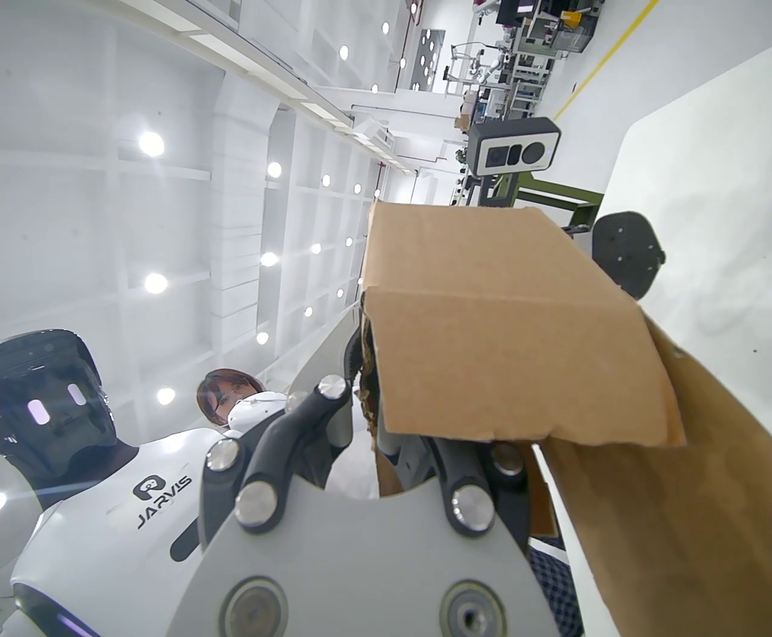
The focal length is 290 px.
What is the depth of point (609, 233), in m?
0.179
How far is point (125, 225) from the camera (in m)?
3.113
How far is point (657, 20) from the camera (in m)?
1.199
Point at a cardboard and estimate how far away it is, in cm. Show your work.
Pixel: (499, 319)
Opposite edges: (368, 318), (646, 329)
Size in pixels = √((646 − 368)² + (329 − 318)²) = 278 px
Physical size ≈ 7.6 cm
Distance = focal length × physical size / size in pixels = 290 × 7.6 / 278 = 7.9 cm
